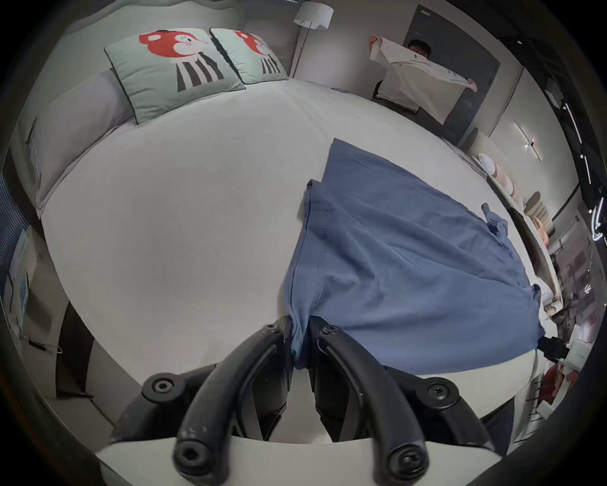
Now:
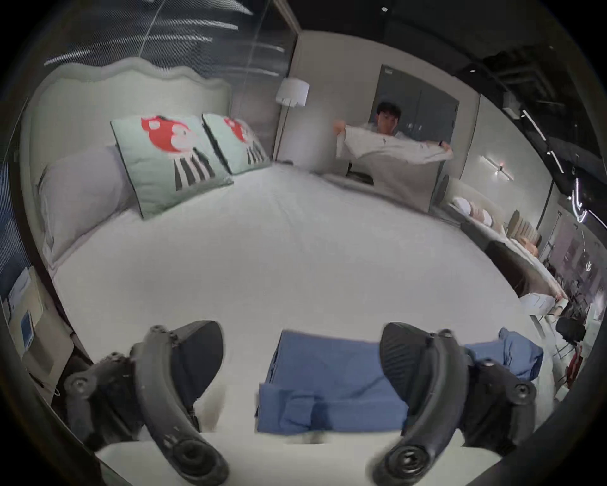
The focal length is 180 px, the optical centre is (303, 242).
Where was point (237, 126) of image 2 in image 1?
[251, 38]
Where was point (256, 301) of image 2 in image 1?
[269, 183]
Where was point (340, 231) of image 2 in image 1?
[370, 136]
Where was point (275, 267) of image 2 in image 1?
[295, 152]
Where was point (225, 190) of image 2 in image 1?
[235, 93]
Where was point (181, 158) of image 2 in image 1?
[185, 62]
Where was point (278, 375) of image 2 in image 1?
[296, 286]
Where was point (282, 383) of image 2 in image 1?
[302, 299]
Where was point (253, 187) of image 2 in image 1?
[268, 91]
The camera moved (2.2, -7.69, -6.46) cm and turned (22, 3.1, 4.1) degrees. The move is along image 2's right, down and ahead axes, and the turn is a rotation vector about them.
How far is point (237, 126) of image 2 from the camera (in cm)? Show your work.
In image 1: (251, 38)
Lens distortion: too large to triangulate
Estimated depth ~ 86.4 cm
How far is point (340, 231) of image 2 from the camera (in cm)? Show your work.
In image 1: (370, 136)
Lens distortion: too large to triangulate
Estimated depth ~ 50.5 cm
